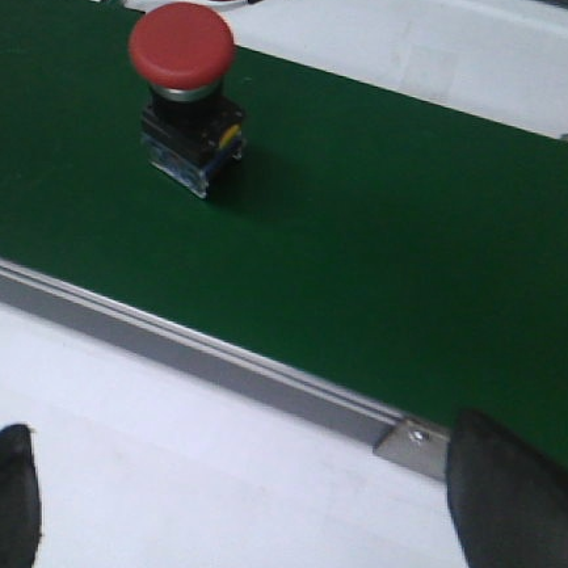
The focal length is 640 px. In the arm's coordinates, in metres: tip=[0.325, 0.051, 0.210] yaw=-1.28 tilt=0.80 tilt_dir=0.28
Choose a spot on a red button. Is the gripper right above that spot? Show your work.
Red button: at (184, 96)
Spot straight below the gripper: (246, 548)
Error right in the image ≈ -0.021 m
Error up in the image ≈ 0.139 m
Image right, in the arm's axes = (cos(yaw), sin(yaw)) = (cos(-1.28), sin(-1.28)) = (0.287, -0.958)
Image up, in the arm's axes = (-sin(yaw), cos(yaw)) = (0.958, 0.287)
Move = error right × image right + error up × image up = -0.021 × (0.287, -0.958) + 0.139 × (0.958, 0.287) = (0.127, 0.060) m
Goal = tip + move = (0.325, 0.051) + (0.127, 0.060) = (0.452, 0.111) m
Distance to move = √(0.127² + 0.060²) = 0.140 m
Lined up (within 0.02 m)? 0.140 ≥ 0.02, so no
